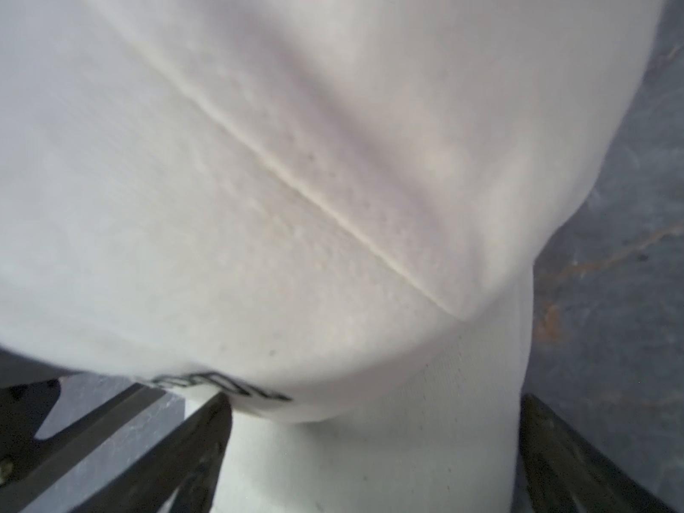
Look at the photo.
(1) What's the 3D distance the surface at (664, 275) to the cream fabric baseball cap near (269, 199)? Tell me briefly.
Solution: Just about 122 millimeters.
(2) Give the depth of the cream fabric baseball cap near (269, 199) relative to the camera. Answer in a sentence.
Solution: That's 52 millimeters.
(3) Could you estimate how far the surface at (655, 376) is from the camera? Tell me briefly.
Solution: 80 millimeters, roughly.
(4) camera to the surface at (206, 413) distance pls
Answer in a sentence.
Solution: That's 91 millimeters.
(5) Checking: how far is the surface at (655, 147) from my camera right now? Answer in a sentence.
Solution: I'd say 90 millimeters.
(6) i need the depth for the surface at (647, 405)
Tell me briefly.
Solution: Somewhere near 80 millimeters.
